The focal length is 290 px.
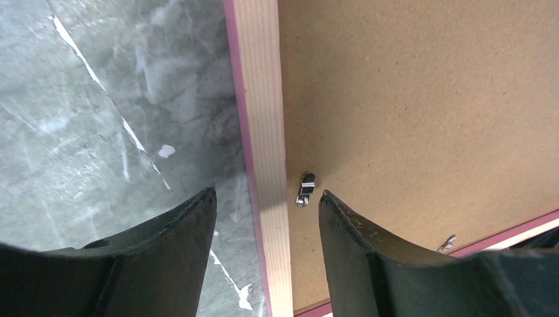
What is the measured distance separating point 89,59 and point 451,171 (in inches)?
8.49

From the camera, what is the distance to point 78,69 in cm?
10.4

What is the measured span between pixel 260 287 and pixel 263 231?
81 millimetres

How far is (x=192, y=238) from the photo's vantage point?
0.346 ft

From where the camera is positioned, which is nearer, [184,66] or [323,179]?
[184,66]

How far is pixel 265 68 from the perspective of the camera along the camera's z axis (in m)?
0.107

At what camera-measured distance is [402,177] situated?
0.597 ft

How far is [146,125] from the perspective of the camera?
0.122 metres

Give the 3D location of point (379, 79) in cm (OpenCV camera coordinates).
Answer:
(4.9, -3.9, 13.9)

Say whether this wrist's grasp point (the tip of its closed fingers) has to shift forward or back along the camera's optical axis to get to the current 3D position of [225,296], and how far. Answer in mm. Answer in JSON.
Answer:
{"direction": "forward", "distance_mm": 50}

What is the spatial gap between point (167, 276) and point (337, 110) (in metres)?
0.102

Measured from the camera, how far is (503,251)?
34 millimetres

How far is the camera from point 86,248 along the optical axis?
0.232 feet

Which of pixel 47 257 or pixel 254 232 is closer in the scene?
pixel 47 257

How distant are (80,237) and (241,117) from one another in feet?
0.329

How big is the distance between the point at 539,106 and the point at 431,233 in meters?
0.116

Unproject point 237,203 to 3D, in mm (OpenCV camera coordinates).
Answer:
(-23, 25, 161)

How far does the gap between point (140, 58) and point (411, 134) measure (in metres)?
0.144

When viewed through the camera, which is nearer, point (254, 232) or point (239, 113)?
point (239, 113)

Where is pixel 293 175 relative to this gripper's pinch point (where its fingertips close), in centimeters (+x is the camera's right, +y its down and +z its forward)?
(1.4, -0.9, 0.2)

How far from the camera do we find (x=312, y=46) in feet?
0.392

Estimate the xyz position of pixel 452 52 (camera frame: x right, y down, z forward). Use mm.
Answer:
(89, -55, 144)

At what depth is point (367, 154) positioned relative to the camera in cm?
16.2

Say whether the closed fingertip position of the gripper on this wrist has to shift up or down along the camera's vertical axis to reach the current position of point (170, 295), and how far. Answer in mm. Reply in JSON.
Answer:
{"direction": "down", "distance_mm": 24}

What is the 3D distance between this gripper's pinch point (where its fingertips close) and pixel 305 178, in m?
0.022

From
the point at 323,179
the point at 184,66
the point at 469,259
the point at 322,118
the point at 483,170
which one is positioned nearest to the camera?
the point at 469,259

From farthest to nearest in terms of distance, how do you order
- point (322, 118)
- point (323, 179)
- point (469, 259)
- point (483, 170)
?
point (483, 170)
point (323, 179)
point (322, 118)
point (469, 259)
